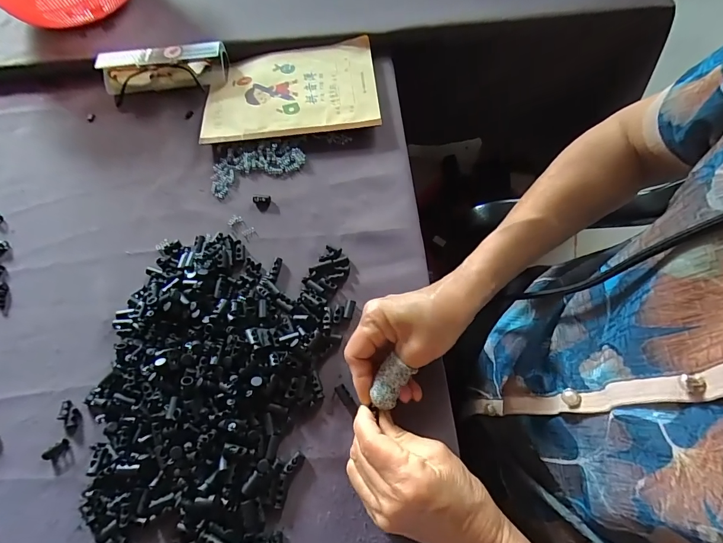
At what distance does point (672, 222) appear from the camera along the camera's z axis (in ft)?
0.676

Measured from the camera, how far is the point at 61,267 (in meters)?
0.397

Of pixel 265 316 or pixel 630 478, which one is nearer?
pixel 630 478

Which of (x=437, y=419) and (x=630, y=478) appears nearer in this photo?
(x=630, y=478)

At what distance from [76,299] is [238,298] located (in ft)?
0.539

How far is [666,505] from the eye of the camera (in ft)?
0.620

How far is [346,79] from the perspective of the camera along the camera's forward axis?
47.4cm

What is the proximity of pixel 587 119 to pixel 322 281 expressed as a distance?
601mm

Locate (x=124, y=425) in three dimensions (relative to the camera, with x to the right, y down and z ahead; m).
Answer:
(-0.199, 0.129, 0.321)

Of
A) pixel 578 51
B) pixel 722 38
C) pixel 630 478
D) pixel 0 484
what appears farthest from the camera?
pixel 722 38

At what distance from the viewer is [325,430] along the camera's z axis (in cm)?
32.4

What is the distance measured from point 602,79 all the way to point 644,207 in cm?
29.9

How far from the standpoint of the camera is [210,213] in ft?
1.367

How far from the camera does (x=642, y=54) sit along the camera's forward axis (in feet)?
1.828

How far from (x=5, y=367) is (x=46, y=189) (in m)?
0.200

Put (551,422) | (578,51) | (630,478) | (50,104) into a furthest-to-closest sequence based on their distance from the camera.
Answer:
(578,51) > (50,104) > (551,422) > (630,478)

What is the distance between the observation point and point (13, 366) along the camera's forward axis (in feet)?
1.172

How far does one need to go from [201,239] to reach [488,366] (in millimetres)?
314

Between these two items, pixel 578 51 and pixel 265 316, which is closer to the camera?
pixel 265 316

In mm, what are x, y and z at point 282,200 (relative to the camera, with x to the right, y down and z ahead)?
(-87, -78, 421)

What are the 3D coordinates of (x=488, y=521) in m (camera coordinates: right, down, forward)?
(0.084, 0.166, 0.254)

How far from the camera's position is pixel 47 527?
0.304 m

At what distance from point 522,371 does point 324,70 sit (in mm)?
411
